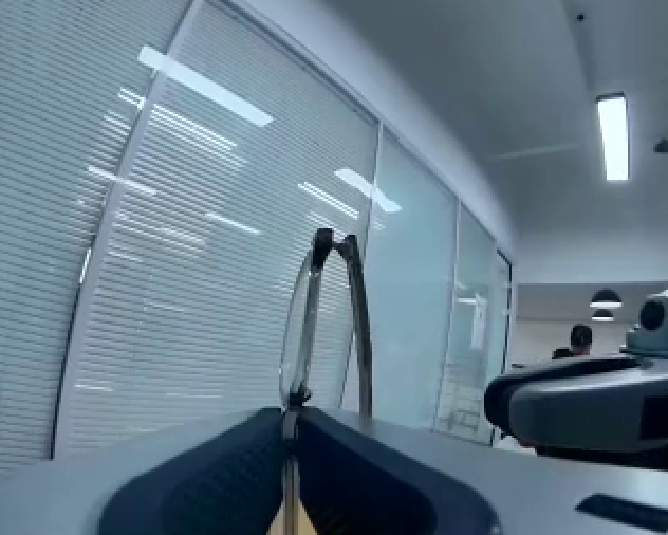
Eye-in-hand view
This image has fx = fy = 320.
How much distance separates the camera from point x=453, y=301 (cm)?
About 222.8cm from the camera.

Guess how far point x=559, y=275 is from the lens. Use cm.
That's 350.6cm.

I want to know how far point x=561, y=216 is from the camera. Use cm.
Around 357.7cm.

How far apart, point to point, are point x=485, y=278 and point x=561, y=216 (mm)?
They're about 1781mm apart.

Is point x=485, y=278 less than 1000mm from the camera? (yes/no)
no

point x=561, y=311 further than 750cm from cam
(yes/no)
no

